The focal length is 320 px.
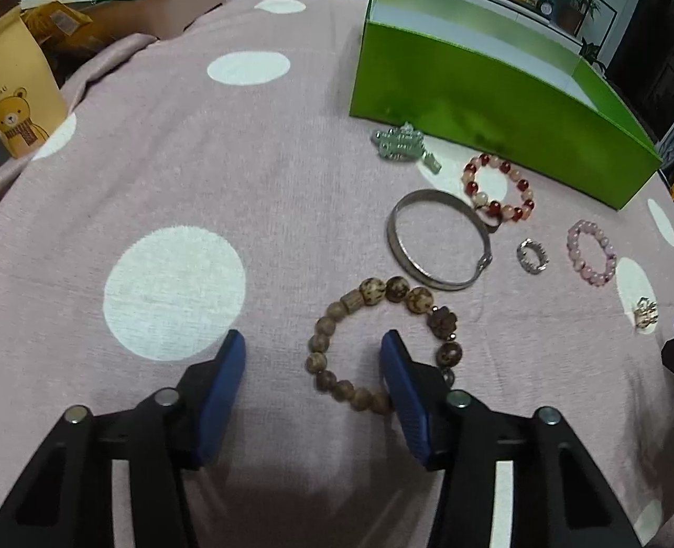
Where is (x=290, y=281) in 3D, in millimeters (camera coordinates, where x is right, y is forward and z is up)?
(-21, 144, -4)

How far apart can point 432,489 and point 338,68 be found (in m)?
0.300

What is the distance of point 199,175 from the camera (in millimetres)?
165

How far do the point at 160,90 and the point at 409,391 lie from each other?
26.9 cm

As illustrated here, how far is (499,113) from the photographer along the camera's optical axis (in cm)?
17.7

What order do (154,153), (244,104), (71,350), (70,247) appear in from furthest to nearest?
(244,104) → (154,153) → (70,247) → (71,350)

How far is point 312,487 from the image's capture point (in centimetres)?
10.6

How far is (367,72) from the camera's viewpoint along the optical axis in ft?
0.567

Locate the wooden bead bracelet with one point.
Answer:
[380,341]

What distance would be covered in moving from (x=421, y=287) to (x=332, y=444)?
0.080 m

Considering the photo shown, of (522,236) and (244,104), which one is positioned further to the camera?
(244,104)

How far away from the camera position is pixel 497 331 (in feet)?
0.483

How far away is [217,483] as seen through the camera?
100 mm

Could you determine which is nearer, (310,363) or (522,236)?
(310,363)

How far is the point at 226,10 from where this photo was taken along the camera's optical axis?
302mm

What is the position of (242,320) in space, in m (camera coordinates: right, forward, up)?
(-0.040, 0.133, -0.020)

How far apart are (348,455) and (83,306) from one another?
0.456 ft

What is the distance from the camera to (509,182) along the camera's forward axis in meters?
0.201
